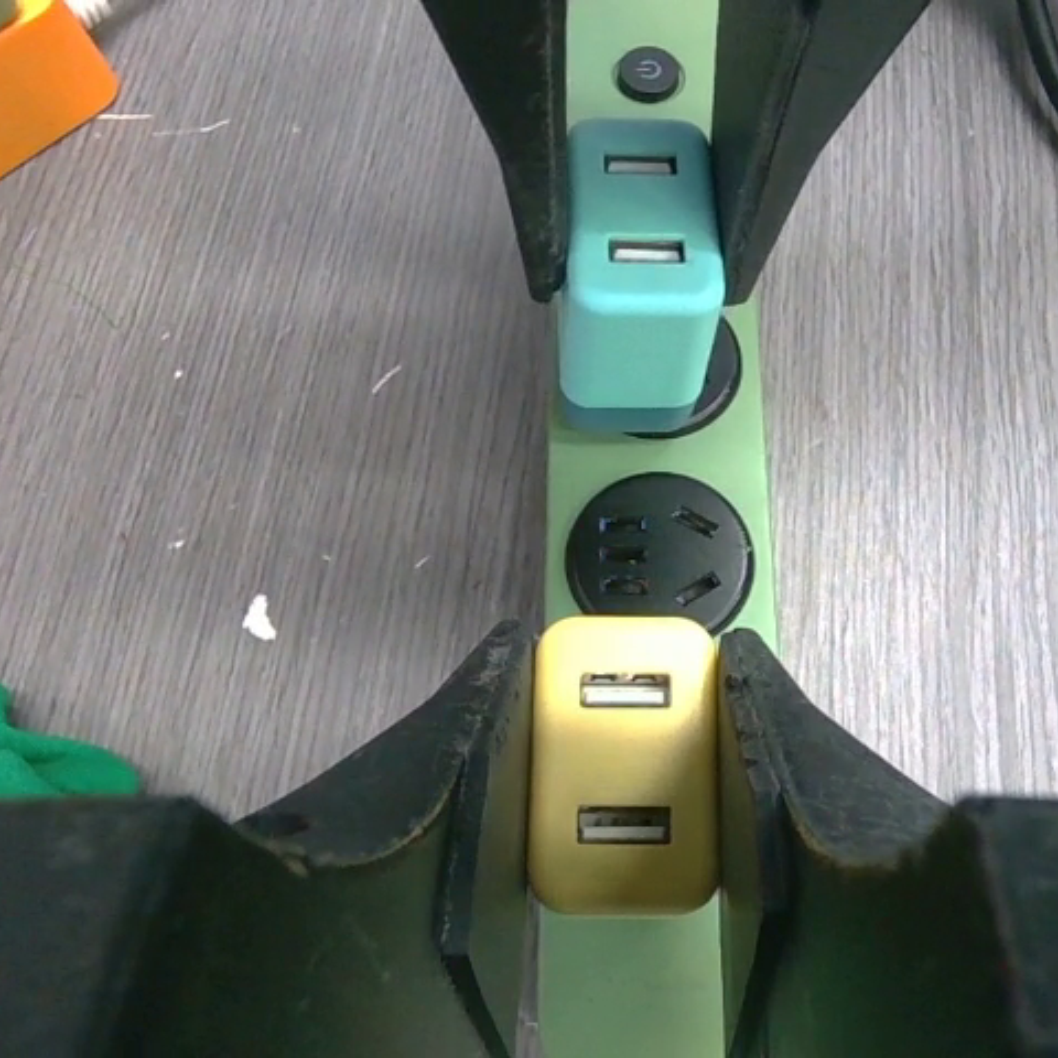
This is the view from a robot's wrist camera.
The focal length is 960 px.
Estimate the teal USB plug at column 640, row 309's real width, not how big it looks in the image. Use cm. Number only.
2.5
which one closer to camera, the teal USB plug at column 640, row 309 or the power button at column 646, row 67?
teal USB plug
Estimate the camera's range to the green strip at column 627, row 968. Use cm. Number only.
16.0
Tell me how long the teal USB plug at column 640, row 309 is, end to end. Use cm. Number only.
5.5
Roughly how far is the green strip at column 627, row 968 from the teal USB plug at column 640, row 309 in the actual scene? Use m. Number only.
0.110
